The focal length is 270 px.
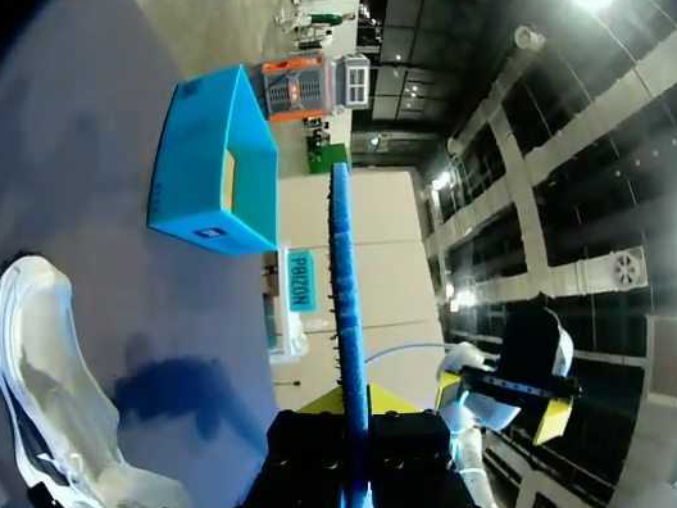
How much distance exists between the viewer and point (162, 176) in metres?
0.363

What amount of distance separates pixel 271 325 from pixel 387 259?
47.81 inches

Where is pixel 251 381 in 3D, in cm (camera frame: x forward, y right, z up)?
(73.8, -27.4, -38.4)

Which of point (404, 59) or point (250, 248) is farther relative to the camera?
point (404, 59)

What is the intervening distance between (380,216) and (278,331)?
4.832ft

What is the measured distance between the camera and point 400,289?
2369mm

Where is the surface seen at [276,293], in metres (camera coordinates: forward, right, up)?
(1.800, -0.425, -0.260)

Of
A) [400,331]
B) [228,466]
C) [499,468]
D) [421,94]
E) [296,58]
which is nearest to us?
[228,466]

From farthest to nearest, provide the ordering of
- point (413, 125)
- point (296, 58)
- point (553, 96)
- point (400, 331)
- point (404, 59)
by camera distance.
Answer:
point (413, 125)
point (404, 59)
point (553, 96)
point (296, 58)
point (400, 331)

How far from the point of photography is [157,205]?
35.6 centimetres

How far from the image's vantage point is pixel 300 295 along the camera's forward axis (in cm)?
180.1

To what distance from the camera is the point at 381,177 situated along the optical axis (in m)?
2.764

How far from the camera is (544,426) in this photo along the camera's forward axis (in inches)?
4.54

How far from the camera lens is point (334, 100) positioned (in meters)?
2.843

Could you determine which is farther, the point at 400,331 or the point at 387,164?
the point at 387,164

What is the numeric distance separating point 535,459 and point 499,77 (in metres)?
8.520

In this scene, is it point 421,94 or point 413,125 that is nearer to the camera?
point 421,94

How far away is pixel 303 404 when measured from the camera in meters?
1.946

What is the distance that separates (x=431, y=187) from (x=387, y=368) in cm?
668.2

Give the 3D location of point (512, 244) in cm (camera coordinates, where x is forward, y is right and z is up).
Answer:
(488.4, 364.0, 28.4)

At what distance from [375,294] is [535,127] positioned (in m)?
5.001

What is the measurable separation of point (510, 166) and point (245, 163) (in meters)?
5.564

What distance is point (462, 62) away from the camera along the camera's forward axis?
512.4 cm
